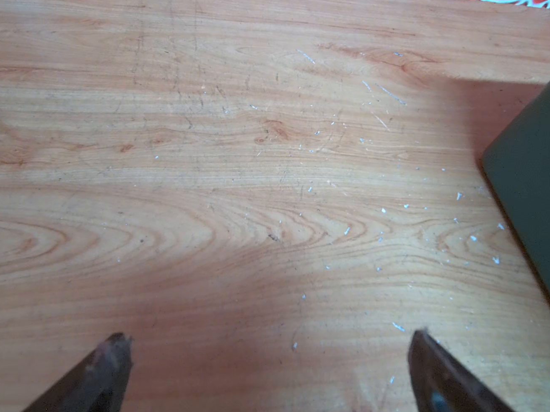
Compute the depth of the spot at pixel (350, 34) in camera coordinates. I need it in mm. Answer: 302 mm
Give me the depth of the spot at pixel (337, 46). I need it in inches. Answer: 11.4 in
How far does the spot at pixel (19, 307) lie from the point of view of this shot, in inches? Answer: 5.7 in
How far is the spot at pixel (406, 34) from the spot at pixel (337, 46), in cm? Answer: 9.3 cm
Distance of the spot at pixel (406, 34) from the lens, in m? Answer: 0.316 m
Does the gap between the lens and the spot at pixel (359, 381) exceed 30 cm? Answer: No
